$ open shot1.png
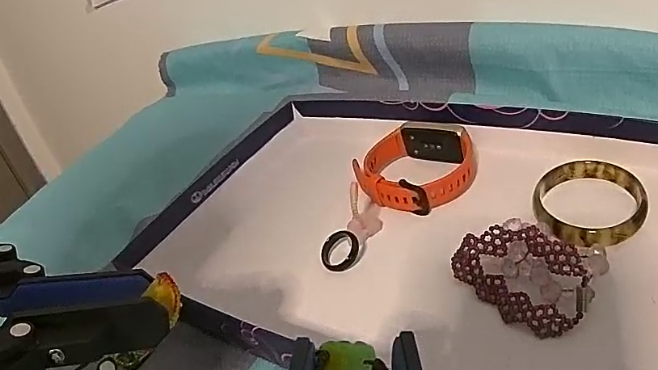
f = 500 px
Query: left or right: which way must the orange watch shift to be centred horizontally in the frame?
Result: left
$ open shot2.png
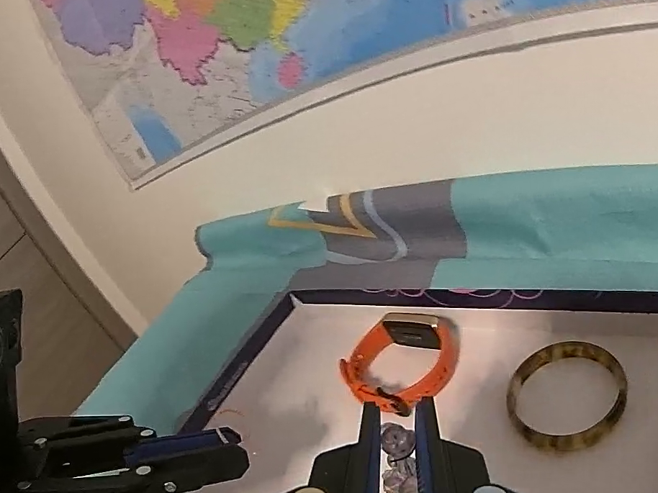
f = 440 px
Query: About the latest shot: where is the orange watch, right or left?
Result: right
